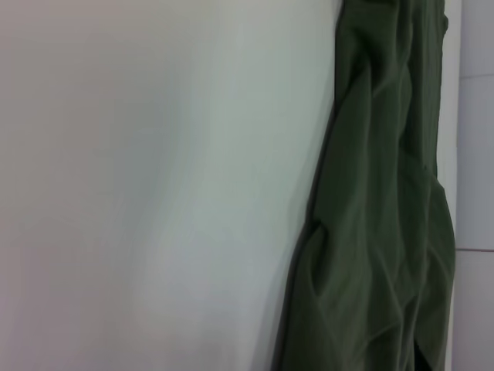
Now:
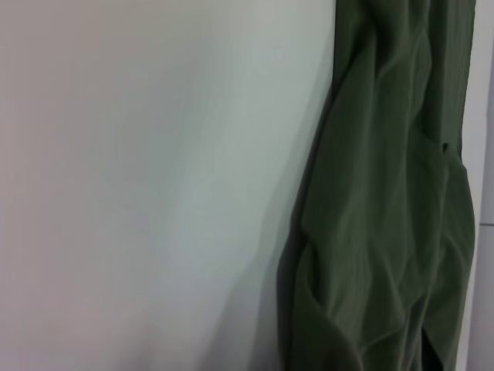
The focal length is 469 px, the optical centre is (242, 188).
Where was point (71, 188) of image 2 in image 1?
[168, 157]
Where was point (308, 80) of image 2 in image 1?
[318, 95]
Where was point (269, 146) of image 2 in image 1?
[292, 146]
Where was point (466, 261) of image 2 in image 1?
[449, 273]
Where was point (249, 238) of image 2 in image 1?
[279, 222]
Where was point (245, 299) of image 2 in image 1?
[277, 274]
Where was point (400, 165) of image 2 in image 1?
[392, 174]
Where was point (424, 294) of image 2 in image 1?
[415, 296]
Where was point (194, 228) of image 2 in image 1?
[242, 205]
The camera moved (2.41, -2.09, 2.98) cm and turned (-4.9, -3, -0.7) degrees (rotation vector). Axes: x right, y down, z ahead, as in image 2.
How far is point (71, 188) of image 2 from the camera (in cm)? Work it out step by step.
Match in image 1: (168, 157)
Lens distortion: small
Corrected for the turn = (168, 157) rotated by (4.9, 3, 0.7) degrees = (193, 116)
Parallax in x = 193 - 71 = 122 px
Pixels from centre = 193 - 242 = -49 px
Depth = (focal length * move right - pixels from centre * move ahead) / parallax = (469 * 2.41 - (-49) * 2.98) / 122 = (1130.29 - (-146.02)) / 122 = 1276.31 / 122 = 10.5 cm
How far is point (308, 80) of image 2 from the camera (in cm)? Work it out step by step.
Match in image 1: (318, 95)
Lens distortion: small
Corrected for the turn = (318, 95) rotated by (4.9, 3, 0.7) degrees = (347, 52)
Parallax in x = 347 - 308 = 39 px
Pixels from centre = 347 - 242 = 105 px
Depth = (focal length * move right - pixels from centre * move ahead) / parallax = (469 * 2.41 - 105 * 2.98) / 39 = (1130.29 - 312.9) / 39 = 817.39 / 39 = 21.0 cm
